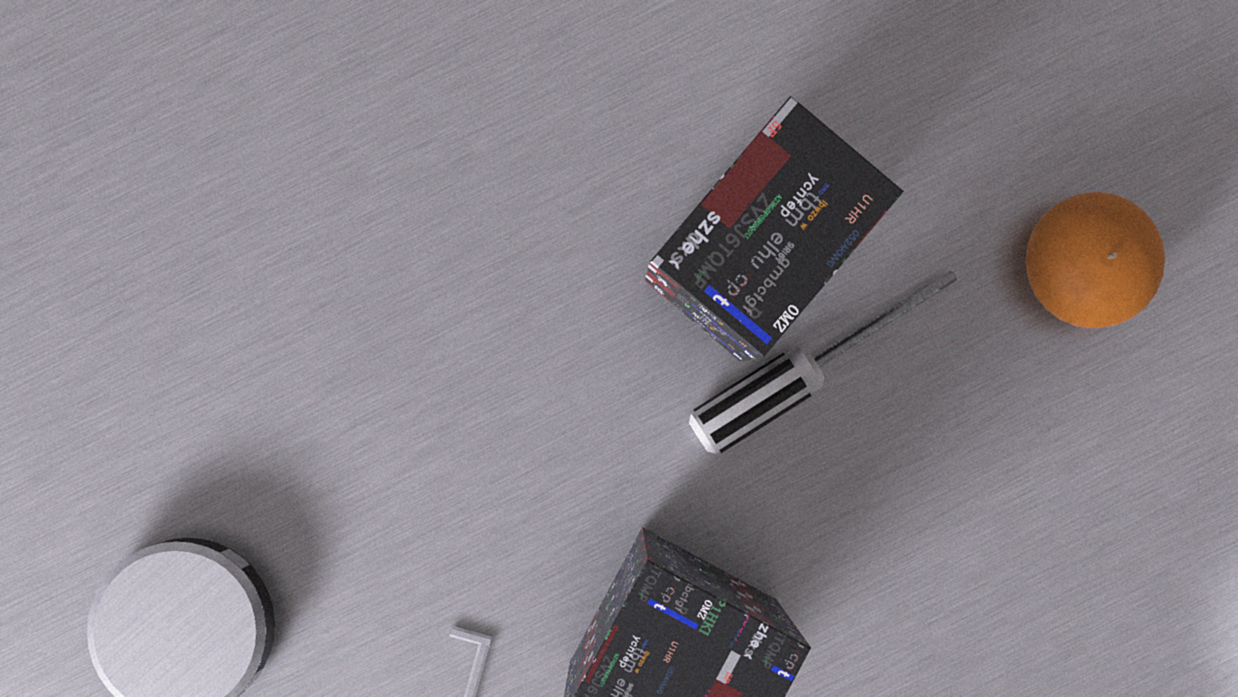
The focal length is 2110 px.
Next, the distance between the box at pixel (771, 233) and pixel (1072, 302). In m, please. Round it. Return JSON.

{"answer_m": 0.19}

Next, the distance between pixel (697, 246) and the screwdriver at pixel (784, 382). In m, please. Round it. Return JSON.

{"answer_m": 0.16}

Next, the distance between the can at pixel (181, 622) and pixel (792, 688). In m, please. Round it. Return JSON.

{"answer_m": 0.30}

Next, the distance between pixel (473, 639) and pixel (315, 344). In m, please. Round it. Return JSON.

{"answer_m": 0.16}

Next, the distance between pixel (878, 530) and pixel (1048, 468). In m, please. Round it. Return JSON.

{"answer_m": 0.09}

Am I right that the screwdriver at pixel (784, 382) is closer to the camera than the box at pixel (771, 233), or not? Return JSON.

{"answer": false}

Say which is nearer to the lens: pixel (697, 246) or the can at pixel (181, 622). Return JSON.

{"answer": "pixel (697, 246)"}

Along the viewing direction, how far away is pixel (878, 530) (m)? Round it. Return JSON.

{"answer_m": 1.03}

